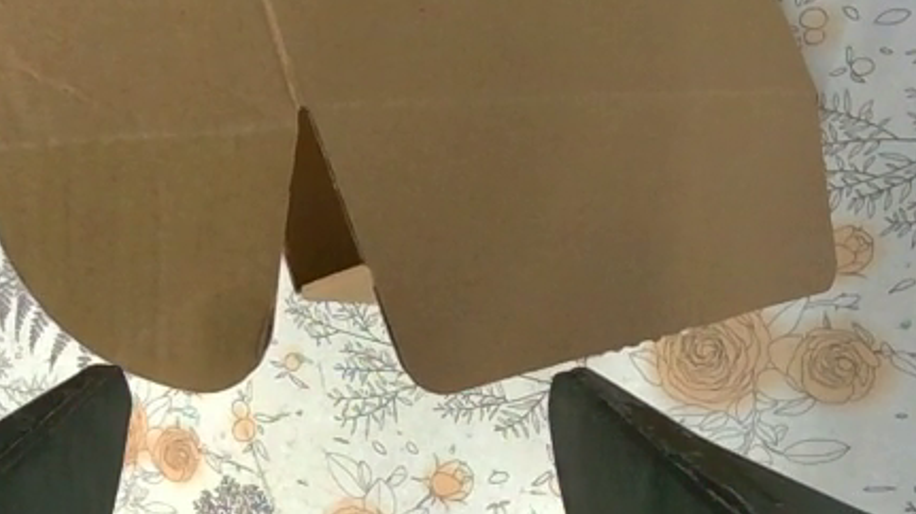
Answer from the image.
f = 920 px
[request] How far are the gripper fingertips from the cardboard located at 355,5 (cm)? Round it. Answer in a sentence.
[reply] It measures 8 cm.
